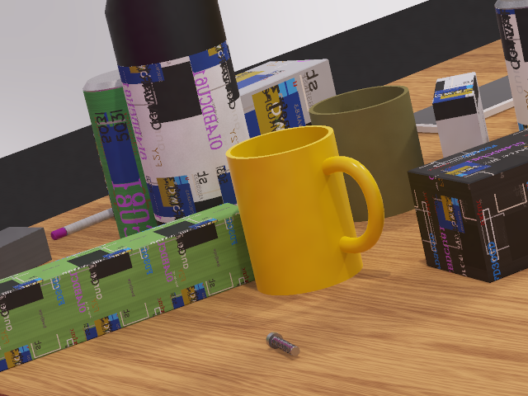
> Camera distance of the mug at pixel (374, 143)? Use centimetres. Leave out the unit.
133
> What's the range from the camera to the bolt at pixel (281, 344)? Use centimetres. Leave out the unit.
110
> Where along the depth axis is the point at (489, 25), counting from the camera? Use centimetres. Leave out the unit.
682
> In this picture, how far from the camera is the point at (372, 37)? Use centimetres. Leave out the unit.
712
> Estimate depth: the point at (487, 227). Use centimetres. Leave out the unit.
114
> Using depth, how far is the bolt at pixel (281, 344) from the mug at pixel (374, 143)? Use centimetres. Leave out the unit.
27
> distance camera the point at (181, 274)
Use centimetres. Leave out the unit.
124
